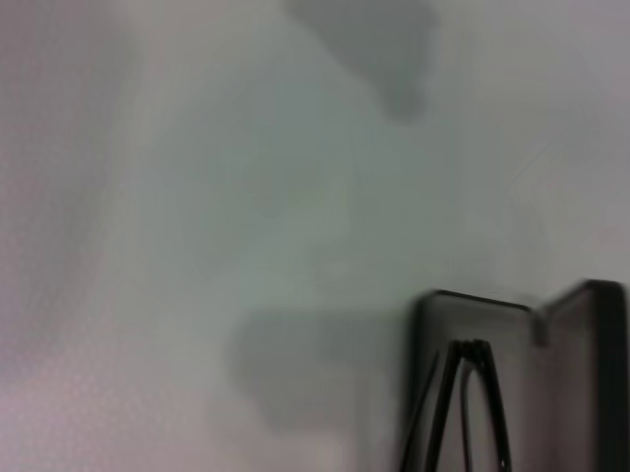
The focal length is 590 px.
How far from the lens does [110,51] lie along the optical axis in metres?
0.26

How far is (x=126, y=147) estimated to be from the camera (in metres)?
0.25

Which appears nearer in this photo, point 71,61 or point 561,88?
point 71,61

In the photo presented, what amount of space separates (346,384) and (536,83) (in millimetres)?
213

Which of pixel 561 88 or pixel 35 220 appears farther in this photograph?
pixel 561 88

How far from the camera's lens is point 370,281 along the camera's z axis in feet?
0.90

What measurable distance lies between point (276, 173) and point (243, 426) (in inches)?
4.30

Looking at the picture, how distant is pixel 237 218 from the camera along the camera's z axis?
0.26 metres

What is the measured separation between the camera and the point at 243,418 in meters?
0.24

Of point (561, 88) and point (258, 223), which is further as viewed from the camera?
point (561, 88)

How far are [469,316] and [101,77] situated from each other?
0.636ft

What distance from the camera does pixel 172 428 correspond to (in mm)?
226

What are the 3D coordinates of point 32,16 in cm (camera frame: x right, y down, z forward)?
(-11.8, -9.0, 24.5)

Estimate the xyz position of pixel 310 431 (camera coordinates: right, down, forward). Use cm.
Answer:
(-0.5, 8.0, 24.7)

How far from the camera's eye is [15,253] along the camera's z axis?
22.0 centimetres

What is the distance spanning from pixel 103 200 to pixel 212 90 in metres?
0.07

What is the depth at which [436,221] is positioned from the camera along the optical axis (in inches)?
11.69

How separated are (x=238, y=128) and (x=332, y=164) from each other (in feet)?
0.15

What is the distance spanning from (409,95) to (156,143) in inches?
5.25

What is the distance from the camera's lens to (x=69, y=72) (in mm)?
246

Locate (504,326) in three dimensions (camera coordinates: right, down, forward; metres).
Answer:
(0.088, 0.043, 0.287)
